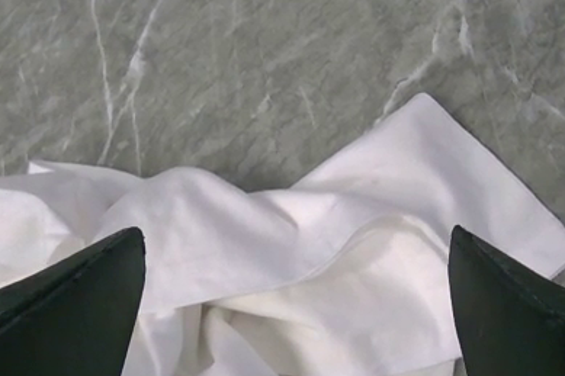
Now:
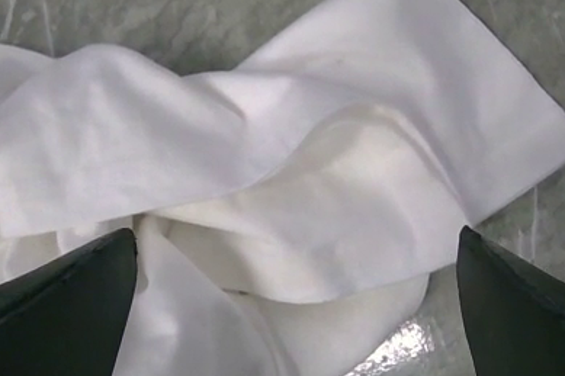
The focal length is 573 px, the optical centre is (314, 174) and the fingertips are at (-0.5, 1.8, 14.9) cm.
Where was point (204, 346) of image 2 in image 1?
out of view
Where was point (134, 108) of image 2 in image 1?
[208, 216]
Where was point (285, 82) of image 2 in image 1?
[331, 197]
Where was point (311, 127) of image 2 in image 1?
[352, 232]
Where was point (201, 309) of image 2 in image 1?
out of view
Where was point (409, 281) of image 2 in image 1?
[435, 368]
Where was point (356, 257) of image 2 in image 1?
[389, 345]
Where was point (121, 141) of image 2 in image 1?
[197, 243]
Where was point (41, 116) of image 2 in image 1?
[136, 222]
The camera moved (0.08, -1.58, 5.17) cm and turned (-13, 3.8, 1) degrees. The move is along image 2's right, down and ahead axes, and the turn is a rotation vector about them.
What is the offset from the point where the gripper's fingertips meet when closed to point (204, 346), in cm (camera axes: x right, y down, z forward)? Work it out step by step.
Match in image 1: out of view, so can't triangulate
Depth ≈ 21.5 cm
Right of the camera = (x − centre x) × depth / focal length = (204 − 314) × 21.5 / 573 = -4.1 cm
Down from the camera = (y − centre y) × depth / focal length = (346 − 174) × 21.5 / 573 = 6.5 cm
From the fingertips = (right, down, depth) − fingertips = (-4.1, 6.5, 21.5) − (-0.5, 1.8, 14.9) = (-3.6, 4.7, 6.6) cm
Between the fingers? no
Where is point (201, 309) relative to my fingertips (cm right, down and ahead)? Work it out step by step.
Match in image 1: out of view, so can't triangulate
Depth ≈ 21.9 cm
Right of the camera = (x − centre x) × depth / focal length = (201 − 314) × 21.9 / 573 = -4.3 cm
Down from the camera = (y − centre y) × depth / focal length = (309 − 174) × 21.9 / 573 = 5.2 cm
From the fingertips = (right, down, depth) − fingertips = (-4.3, 5.2, 21.9) − (-0.5, 1.8, 14.9) = (-3.8, 3.4, 7.0) cm
Between the fingers? no
